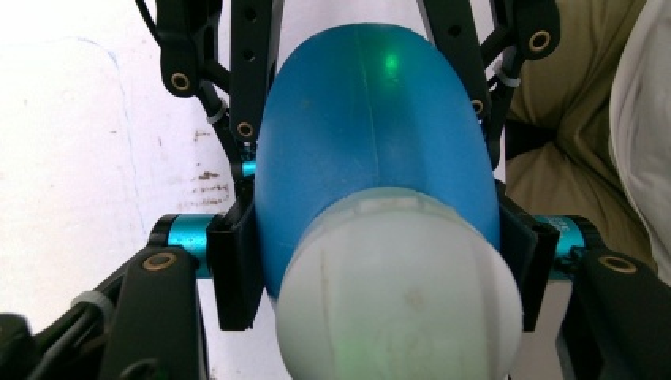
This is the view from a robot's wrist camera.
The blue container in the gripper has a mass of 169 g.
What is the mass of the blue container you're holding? The blue container has a mass of 169 g.
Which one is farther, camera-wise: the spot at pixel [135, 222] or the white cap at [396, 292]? spot at pixel [135, 222]
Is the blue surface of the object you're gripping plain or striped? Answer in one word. Plain
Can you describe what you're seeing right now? A black gripper with teal parts is holding a blue bottle-like container with a large whitish cap above a white surface, with khaki fabric at the right.
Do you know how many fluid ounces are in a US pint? There are 16 US fluid ounces in a US pint.
